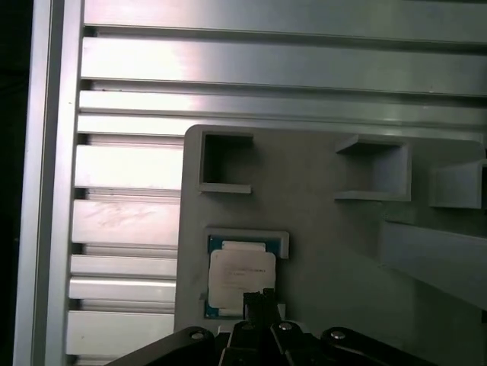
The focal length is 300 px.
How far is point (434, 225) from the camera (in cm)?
21.5
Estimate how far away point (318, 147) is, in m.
0.215
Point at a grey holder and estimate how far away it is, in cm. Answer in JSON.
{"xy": [457, 186], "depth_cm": 19.0}
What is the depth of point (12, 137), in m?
1.059
